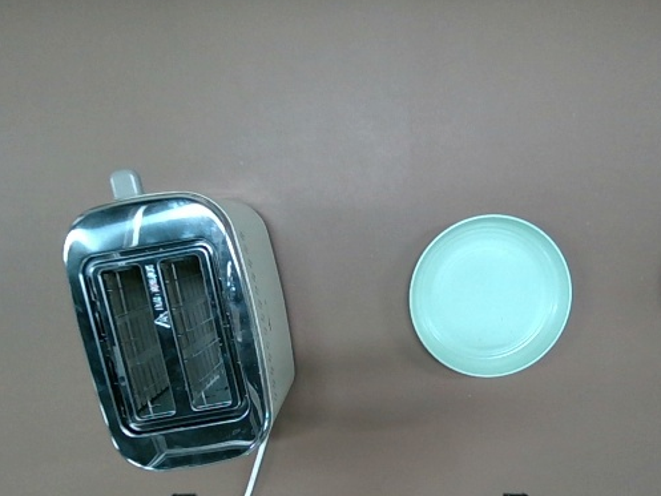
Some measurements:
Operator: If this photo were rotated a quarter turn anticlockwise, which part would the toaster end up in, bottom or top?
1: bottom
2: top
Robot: 1
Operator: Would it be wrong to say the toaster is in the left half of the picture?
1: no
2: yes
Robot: 1
